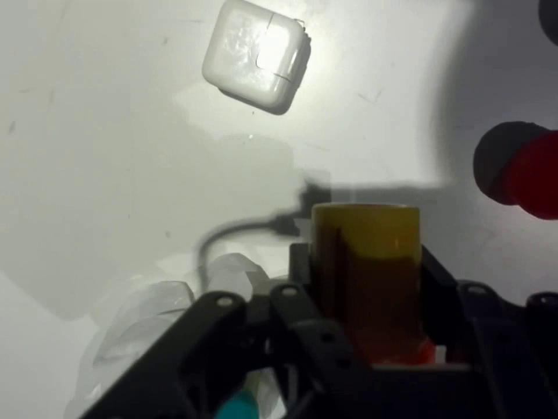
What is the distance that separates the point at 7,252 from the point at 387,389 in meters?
0.301

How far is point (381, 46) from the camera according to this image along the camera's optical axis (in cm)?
23.9

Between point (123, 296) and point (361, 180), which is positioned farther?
point (123, 296)

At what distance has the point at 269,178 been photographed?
10.33 inches

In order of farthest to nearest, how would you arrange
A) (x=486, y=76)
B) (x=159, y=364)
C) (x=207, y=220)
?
(x=207, y=220) → (x=486, y=76) → (x=159, y=364)

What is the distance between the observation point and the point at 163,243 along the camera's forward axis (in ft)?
0.920

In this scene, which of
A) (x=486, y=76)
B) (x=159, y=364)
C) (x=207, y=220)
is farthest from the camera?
(x=207, y=220)

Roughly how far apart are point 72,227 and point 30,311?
7.4cm

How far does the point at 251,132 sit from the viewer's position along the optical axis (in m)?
0.258

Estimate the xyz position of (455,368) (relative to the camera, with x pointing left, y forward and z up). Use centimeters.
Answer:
(-4.1, 9.7, -3.6)

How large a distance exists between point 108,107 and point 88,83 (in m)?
0.019

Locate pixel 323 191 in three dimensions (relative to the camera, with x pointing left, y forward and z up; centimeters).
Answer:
(-2.7, 26.0, 1.1)

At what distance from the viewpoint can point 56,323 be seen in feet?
0.995

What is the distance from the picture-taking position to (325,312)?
150mm

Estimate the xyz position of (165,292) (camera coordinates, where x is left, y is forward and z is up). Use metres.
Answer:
(0.073, 0.276, -0.054)

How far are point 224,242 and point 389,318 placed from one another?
150mm

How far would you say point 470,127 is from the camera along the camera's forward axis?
242mm

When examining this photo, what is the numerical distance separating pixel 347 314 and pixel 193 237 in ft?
0.505

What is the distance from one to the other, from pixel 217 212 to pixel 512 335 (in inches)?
7.83

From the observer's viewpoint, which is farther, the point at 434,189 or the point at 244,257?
the point at 244,257

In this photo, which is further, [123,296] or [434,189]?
[123,296]

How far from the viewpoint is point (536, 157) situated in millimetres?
213

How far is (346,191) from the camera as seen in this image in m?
0.258
